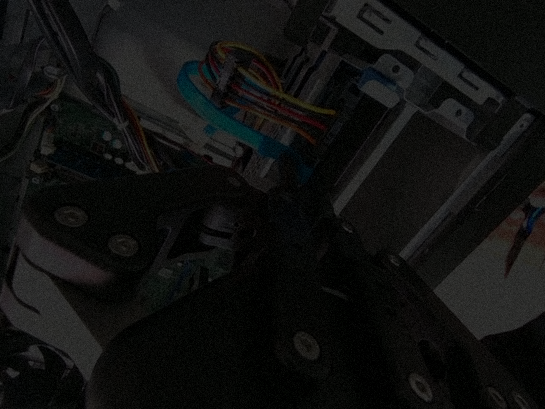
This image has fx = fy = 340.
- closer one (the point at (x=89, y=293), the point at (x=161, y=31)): the point at (x=89, y=293)
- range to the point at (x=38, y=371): 30 cm
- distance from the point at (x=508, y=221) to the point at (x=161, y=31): 38 cm
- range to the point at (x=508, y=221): 35 cm
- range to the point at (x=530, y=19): 11 cm
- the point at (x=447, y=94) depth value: 14 cm
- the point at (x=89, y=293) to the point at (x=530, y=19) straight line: 16 cm
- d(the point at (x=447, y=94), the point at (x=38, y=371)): 38 cm
